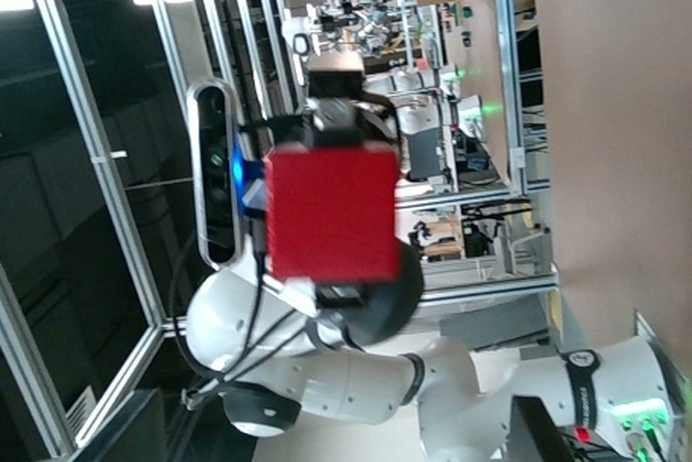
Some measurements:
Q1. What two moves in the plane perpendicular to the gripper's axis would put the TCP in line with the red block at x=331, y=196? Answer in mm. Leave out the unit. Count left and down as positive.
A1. [+12, -43]

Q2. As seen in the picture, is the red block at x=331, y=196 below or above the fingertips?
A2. above

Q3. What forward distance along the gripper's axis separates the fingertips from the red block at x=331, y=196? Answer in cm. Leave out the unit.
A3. 13.0

